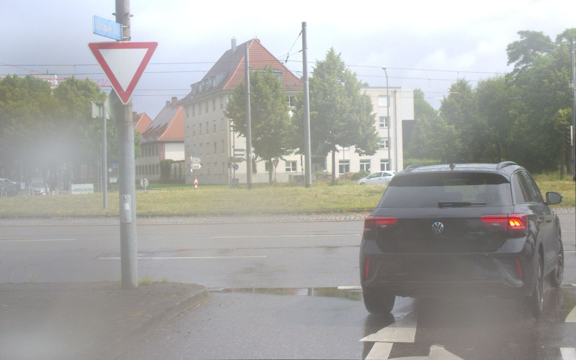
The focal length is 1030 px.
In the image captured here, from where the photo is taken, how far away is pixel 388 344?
8.89m

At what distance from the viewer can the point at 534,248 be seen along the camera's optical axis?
941 cm

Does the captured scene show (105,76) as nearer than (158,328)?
No

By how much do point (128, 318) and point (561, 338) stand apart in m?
4.02

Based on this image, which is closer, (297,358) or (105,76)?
(297,358)

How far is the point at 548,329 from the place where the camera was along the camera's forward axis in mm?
9309

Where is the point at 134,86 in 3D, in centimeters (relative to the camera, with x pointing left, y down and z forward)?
(178, -105, 1205)

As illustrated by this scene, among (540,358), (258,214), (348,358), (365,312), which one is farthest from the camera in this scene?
(258,214)

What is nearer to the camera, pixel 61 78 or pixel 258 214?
pixel 61 78

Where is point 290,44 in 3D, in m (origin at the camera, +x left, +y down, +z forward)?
(-0.06, -1.54, 12.03)

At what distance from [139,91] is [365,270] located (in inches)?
154

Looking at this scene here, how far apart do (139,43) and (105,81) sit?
61 cm

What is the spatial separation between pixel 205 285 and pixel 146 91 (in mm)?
2509

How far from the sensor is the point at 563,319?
9.25 metres

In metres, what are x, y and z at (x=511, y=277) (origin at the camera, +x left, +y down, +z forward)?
(-2.06, 0.92, 9.40)

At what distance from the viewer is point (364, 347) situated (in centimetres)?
979

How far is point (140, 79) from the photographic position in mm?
12068

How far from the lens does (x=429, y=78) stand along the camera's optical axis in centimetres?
2848

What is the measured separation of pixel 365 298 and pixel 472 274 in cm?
109

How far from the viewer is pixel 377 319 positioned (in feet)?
33.2

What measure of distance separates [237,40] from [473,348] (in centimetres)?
475

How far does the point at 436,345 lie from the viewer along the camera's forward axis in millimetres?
9406

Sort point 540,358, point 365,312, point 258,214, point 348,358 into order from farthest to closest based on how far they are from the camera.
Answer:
point 258,214
point 365,312
point 540,358
point 348,358
